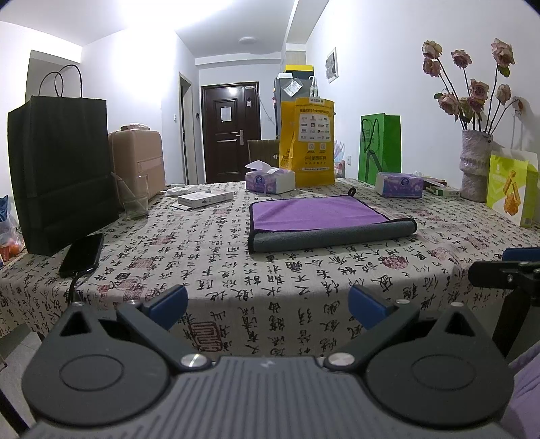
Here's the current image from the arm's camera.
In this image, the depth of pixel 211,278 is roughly 0.31 m.
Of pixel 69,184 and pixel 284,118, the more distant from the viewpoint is pixel 284,118.
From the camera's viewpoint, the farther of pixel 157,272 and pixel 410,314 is pixel 157,272.
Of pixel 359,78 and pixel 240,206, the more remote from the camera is pixel 359,78.
